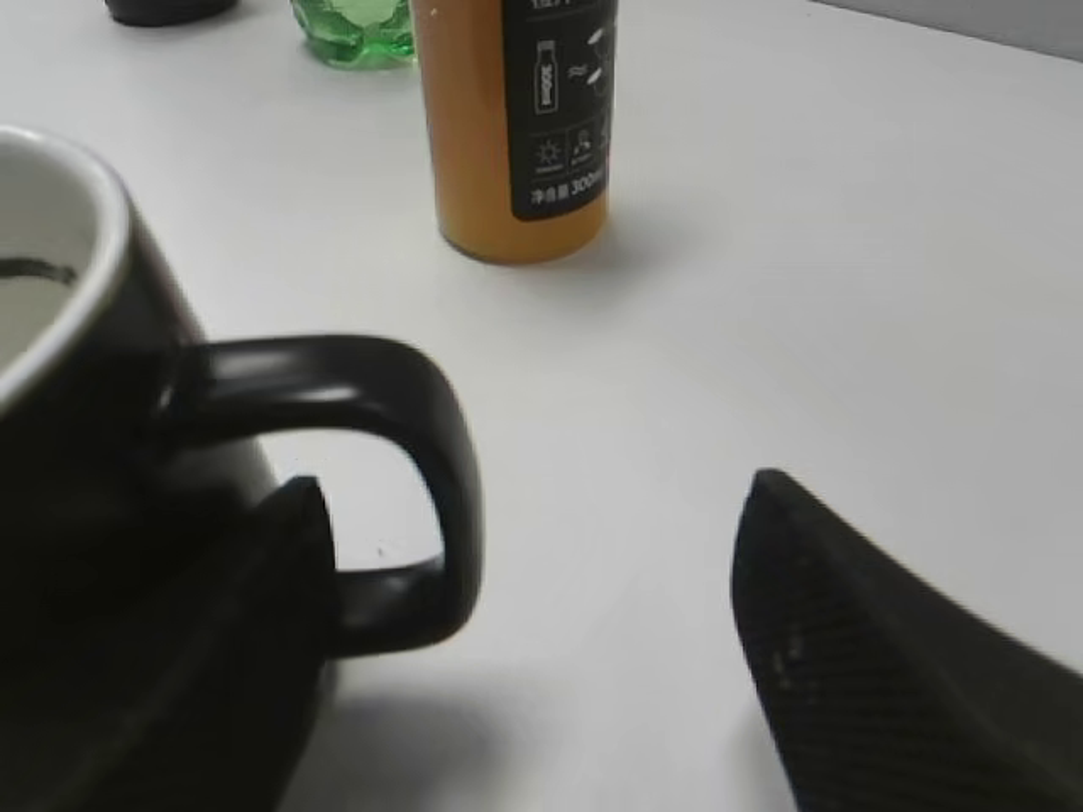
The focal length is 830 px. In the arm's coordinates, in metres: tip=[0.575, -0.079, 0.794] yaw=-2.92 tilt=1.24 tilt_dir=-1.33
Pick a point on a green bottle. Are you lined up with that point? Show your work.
Green bottle: at (351, 32)
Spot straight below the gripper: (545, 672)
Gap right in the picture ≈ -0.076 m
Gap up in the picture ≈ 0.289 m
Picture right, in the arm's axes = (cos(yaw), sin(yaw)) = (cos(-2.92), sin(-2.92)) = (-0.976, -0.220)
Picture up, in the arm's axes = (-sin(yaw), cos(yaw)) = (0.220, -0.976)
Move = gap right * picture right + gap up * picture up = -0.076 * (-0.976, -0.220) + 0.289 * (0.220, -0.976) = (0.138, -0.265) m
Target = tip + move = (0.575, -0.079) + (0.138, -0.265) = (0.713, -0.344) m
Length of the move = sqrt(0.138^2 + (-0.265)^2) = 0.299 m
Lined up (within 0.02 m)? 0.299 >= 0.02, so no
